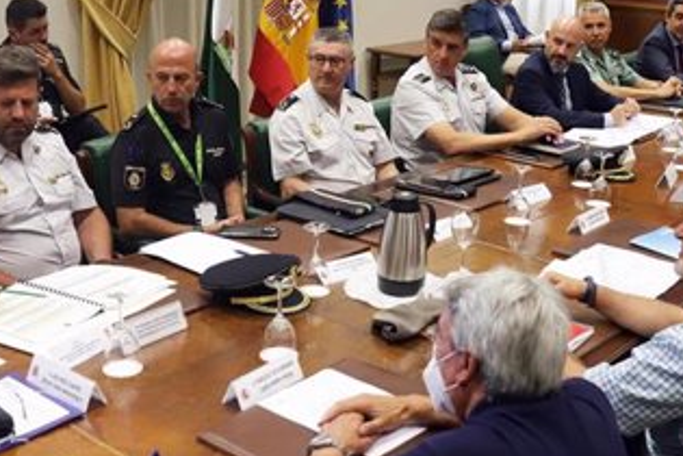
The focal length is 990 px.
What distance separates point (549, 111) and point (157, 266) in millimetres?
2384

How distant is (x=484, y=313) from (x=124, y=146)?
2030mm

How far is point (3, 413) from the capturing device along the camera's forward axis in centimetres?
166

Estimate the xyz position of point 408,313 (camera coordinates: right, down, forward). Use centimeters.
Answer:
(14, 18, 210)

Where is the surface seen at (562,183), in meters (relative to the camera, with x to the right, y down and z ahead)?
(0.74, -0.15, 3.31)

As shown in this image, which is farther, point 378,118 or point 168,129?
point 378,118

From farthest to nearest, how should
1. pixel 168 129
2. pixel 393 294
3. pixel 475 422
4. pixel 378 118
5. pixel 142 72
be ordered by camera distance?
pixel 142 72 > pixel 378 118 > pixel 168 129 > pixel 393 294 > pixel 475 422

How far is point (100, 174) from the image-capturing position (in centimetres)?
325

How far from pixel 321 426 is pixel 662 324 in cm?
86

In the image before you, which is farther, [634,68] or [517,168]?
[634,68]

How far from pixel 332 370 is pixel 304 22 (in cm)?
379

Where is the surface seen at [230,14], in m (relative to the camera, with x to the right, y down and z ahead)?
(-0.58, -1.12, 5.12)

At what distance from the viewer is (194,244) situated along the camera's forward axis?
2557 millimetres

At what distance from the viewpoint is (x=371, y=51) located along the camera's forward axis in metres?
6.48

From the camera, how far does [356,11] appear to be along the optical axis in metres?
6.41

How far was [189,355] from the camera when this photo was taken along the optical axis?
1.98 metres

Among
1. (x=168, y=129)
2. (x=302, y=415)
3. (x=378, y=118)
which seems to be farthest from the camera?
(x=378, y=118)

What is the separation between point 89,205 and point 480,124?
69.1 inches

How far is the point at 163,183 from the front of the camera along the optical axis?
326cm

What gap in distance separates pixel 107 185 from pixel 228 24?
6.76 ft

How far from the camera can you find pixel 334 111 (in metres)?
3.57

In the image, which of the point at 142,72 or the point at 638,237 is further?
the point at 142,72

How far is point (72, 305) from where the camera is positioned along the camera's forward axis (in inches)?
85.6
